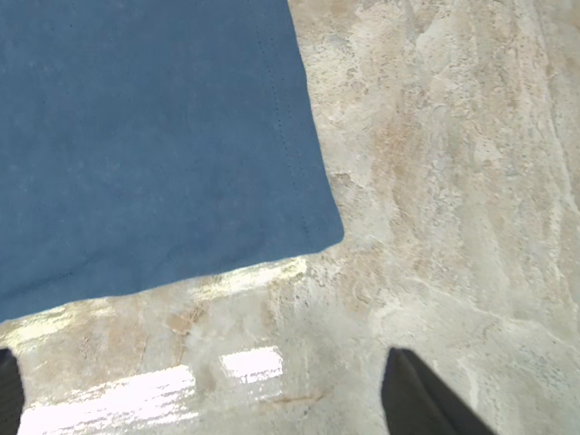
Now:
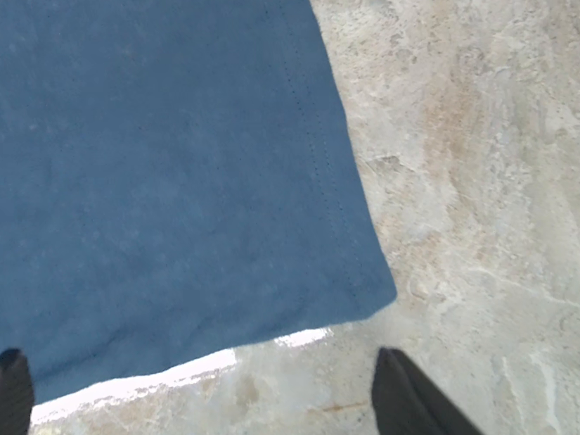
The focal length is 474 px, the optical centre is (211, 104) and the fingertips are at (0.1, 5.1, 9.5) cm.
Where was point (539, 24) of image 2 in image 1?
[470, 70]
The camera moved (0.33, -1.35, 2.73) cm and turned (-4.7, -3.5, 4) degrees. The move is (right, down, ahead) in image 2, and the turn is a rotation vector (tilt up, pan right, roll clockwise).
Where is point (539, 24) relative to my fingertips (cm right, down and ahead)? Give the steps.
Match in image 1: (470, 70)
Lens distortion: small
Without the rotation = (470, 70) rotated by (4.7, 3.5, -4) degrees = (508, 9)
Shift in x = 508 − 539 = -31 px
Pixels from centre = 508 − 211 = 297 px
Depth = (focal length × move right − pixels from centre × move ahead) / shift = (474 × 0.33 − 297 × 2.73) / (-31) = (156.42 − 810.81) / (-31) = -654.39 / (-31) = 21.1 cm
Right of the camera ≈ 14.7 cm
Down from the camera ≈ -3.3 cm
From the fingertips = (right, down, depth) − fingertips = (14.7, -3.3, 21.1) − (0.1, 5.1, 9.5) = (14.6, -8.4, 11.6) cm
Between the fingers? no
